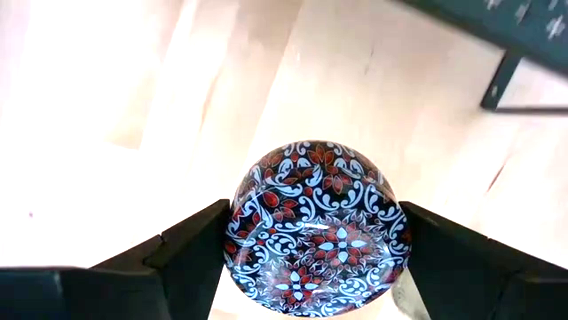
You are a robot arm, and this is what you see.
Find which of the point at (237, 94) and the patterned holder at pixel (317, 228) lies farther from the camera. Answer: In this photo, of the point at (237, 94) and the patterned holder at pixel (317, 228), the more distant one is the point at (237, 94).
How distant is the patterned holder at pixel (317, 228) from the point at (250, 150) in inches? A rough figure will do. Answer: A straight line from the point at (250, 150) to the patterned holder at pixel (317, 228) would be 7 in long.
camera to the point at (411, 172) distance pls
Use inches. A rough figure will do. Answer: The depth of the point at (411, 172) is 11 in.
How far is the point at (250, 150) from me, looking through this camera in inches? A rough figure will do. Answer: The distance from the camera to the point at (250, 150) is 11 in.
